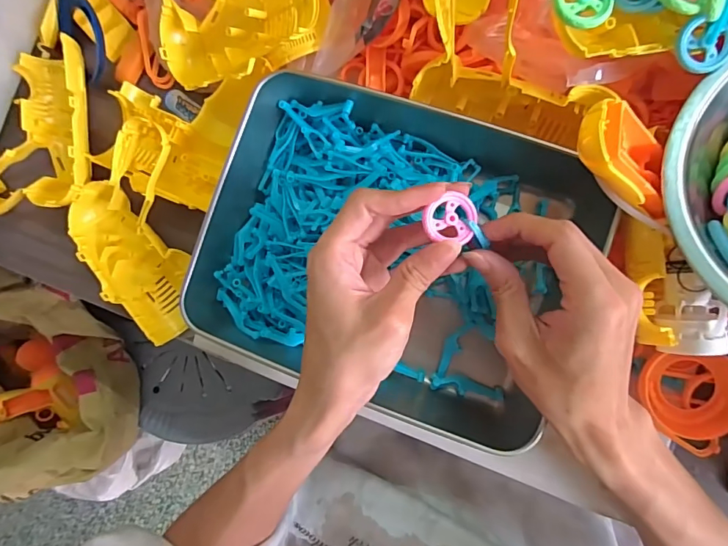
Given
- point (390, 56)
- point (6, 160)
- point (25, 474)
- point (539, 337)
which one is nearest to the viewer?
point (539, 337)

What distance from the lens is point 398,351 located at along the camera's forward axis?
234 mm

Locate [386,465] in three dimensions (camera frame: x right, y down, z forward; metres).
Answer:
(0.021, 0.177, 0.408)

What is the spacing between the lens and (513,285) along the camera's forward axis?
0.239m

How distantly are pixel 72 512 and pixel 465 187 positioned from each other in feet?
4.282

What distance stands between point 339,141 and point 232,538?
0.276 metres

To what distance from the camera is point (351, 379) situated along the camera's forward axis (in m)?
0.229

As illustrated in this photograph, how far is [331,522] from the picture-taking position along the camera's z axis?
1.262 ft

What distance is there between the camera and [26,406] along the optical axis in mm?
685

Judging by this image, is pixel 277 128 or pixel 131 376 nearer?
pixel 277 128

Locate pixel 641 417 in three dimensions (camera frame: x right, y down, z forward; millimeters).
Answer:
(156, 82, 250)

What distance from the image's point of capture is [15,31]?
359 millimetres

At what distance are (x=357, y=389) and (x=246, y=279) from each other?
0.139 m

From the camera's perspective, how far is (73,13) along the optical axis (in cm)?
36.6

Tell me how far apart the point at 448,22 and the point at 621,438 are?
0.831 ft

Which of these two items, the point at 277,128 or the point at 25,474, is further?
the point at 25,474

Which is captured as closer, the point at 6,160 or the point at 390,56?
the point at 390,56

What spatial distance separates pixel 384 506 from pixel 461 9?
0.384 metres

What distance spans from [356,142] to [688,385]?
28.5 cm

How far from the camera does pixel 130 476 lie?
832 millimetres

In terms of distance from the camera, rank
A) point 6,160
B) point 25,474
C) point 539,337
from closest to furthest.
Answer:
point 539,337
point 6,160
point 25,474

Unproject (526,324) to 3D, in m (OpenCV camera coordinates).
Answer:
(0.088, 0.028, 0.239)

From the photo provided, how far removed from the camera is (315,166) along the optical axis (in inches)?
13.03
